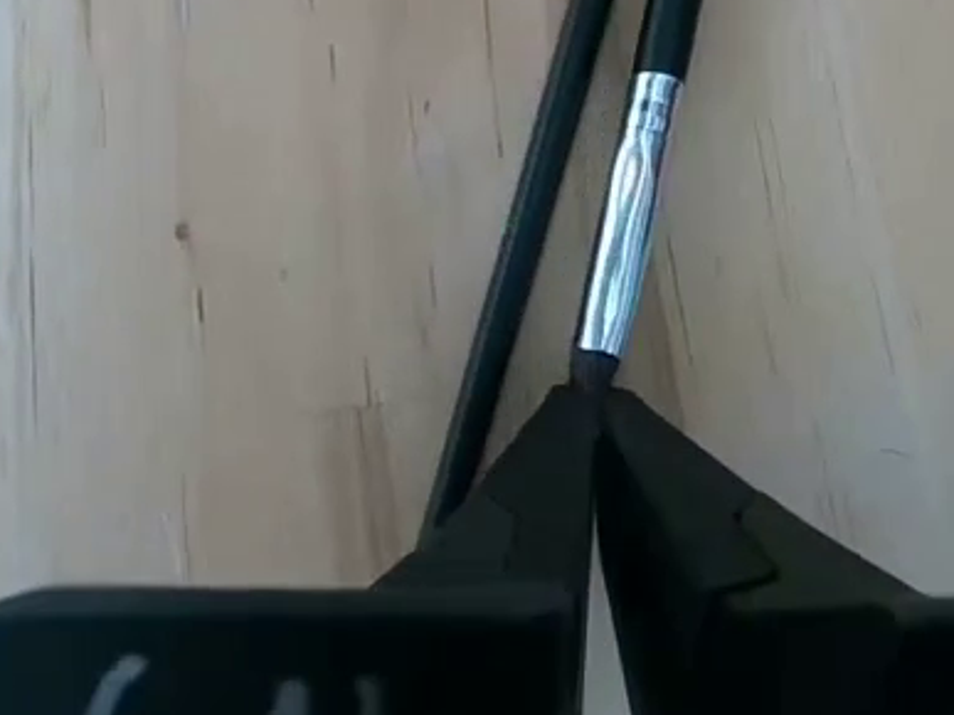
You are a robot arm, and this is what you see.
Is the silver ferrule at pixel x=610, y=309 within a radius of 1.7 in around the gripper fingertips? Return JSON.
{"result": true}
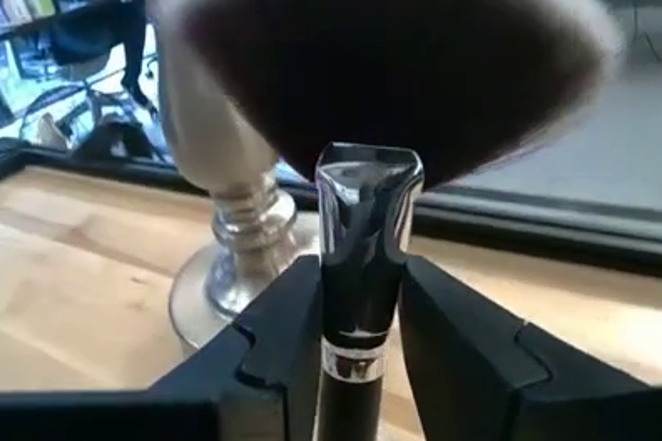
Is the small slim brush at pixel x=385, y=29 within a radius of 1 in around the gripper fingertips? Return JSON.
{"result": false}
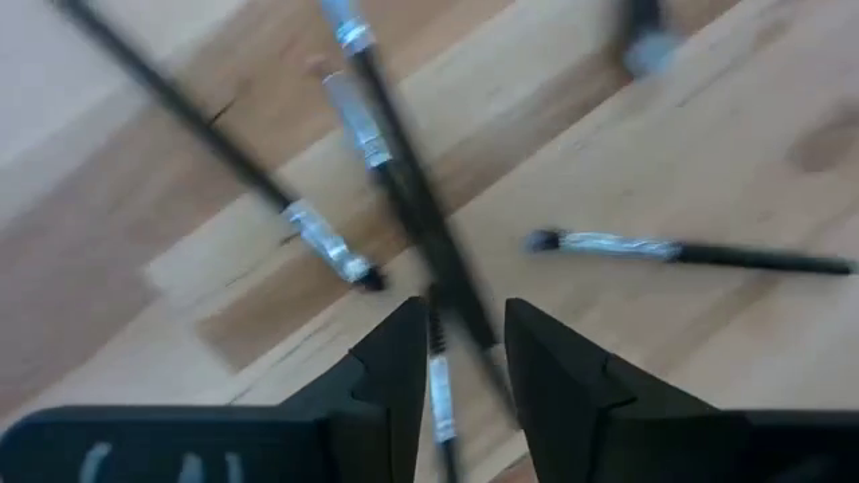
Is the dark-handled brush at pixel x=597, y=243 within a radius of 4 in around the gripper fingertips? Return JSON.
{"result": true}
